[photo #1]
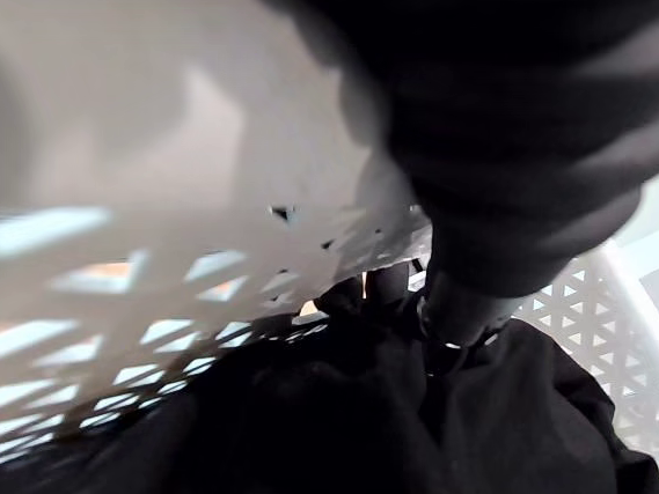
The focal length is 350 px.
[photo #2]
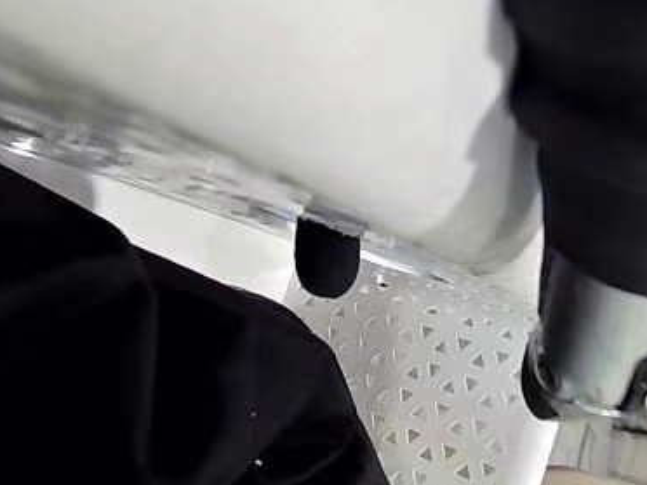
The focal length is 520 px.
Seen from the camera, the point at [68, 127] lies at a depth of 0.076 m.
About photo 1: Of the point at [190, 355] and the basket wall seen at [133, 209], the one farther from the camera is the point at [190, 355].
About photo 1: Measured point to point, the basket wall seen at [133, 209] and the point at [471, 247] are 0.055 m apart.
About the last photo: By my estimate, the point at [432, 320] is 0.235 m from the camera.
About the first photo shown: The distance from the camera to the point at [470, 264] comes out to 0.066 m.
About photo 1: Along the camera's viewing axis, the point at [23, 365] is 0.068 m out.
